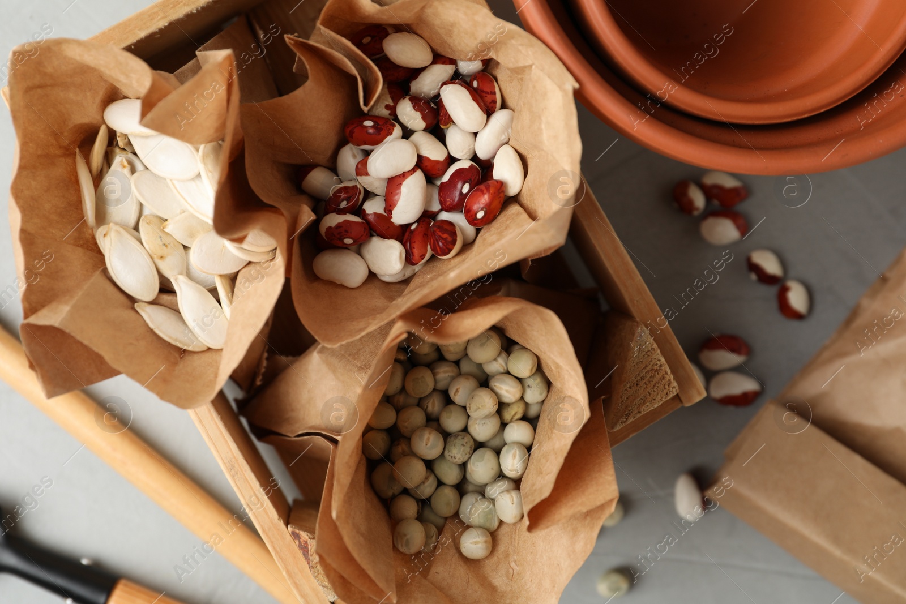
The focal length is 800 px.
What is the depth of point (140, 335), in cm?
19.0
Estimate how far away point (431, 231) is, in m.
0.196
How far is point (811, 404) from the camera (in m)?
0.263
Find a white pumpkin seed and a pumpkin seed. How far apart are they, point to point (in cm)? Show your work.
White pumpkin seed: at (85, 188), depth ≈ 19.4 cm
Pumpkin seed: at (131, 265), depth ≈ 19.2 cm
Difference across the image ≈ 2.2 cm
Depth difference = 19.4 - 19.2 = 0.2 cm
Distance = √(difference across the image² + depth difference²) = √(2.2² + 0.2²) = 2.2 cm
